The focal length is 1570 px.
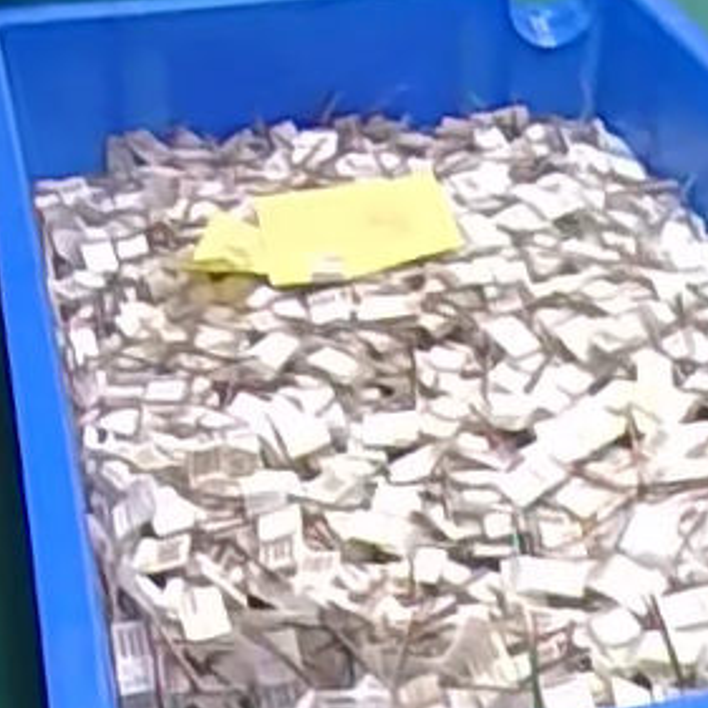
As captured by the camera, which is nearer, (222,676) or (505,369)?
(222,676)

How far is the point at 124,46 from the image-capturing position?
2.092 ft

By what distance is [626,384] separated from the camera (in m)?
0.493

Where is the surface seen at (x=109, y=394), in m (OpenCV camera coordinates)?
(-0.077, 0.013, 0.491)

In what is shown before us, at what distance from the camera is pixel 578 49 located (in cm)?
70.1

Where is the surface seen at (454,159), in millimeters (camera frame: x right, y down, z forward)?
(42, -81, 650)

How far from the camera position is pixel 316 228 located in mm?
589

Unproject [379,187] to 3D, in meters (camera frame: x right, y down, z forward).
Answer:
(0.010, -0.064, 0.606)

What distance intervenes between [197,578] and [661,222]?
0.883 feet

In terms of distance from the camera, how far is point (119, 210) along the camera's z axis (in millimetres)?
616

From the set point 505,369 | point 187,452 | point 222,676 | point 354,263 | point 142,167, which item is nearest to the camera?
point 222,676

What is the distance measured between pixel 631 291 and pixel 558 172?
0.104 metres

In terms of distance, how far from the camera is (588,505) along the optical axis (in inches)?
17.72

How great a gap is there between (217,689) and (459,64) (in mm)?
371

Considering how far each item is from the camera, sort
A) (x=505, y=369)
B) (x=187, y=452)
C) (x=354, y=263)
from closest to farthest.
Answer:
(x=187, y=452), (x=505, y=369), (x=354, y=263)

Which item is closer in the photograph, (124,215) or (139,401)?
(139,401)

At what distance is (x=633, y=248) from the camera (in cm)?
57.3

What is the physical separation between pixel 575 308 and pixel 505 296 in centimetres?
2.5

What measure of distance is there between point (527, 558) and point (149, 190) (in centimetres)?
26.5

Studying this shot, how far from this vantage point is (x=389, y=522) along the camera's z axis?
0.451m

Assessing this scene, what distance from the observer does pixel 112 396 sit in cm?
48.9

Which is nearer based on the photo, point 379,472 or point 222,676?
point 222,676

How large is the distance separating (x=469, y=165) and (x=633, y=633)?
0.909 ft
